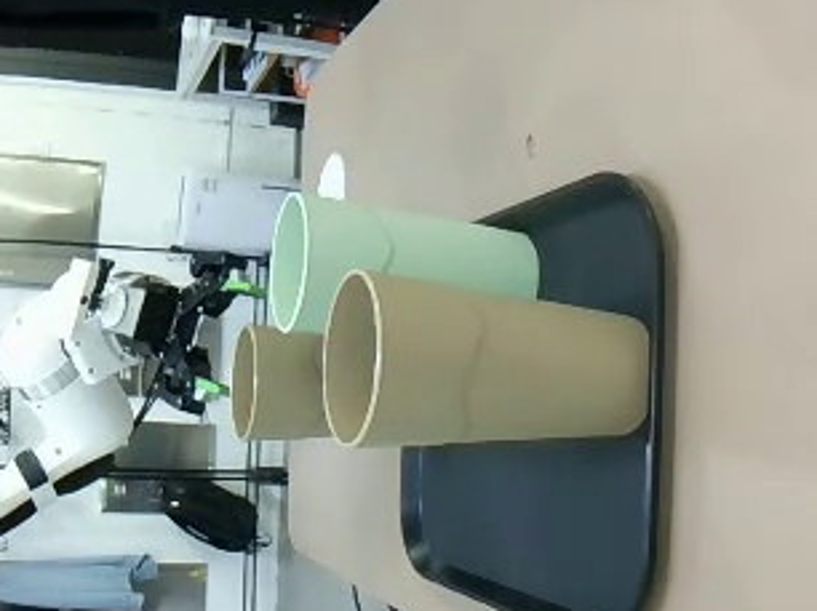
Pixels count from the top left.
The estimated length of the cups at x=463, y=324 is 169 millimetres.
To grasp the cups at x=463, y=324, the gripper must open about 71 millimetres.
